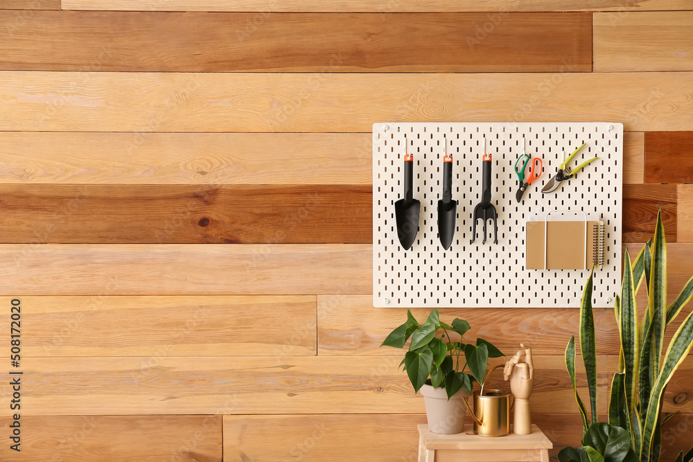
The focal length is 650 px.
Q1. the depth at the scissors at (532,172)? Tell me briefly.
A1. It's roughly 6.5 ft from the lens.

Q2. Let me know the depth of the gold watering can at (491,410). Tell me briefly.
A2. The depth is 6.1 ft.

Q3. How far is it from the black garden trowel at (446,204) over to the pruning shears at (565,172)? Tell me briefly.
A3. Approximately 1.2 ft.

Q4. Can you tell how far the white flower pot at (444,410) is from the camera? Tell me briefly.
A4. Close to 6.2 ft.

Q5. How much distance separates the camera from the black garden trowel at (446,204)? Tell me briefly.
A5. The depth is 6.4 ft.

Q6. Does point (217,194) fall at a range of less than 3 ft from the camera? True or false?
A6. false

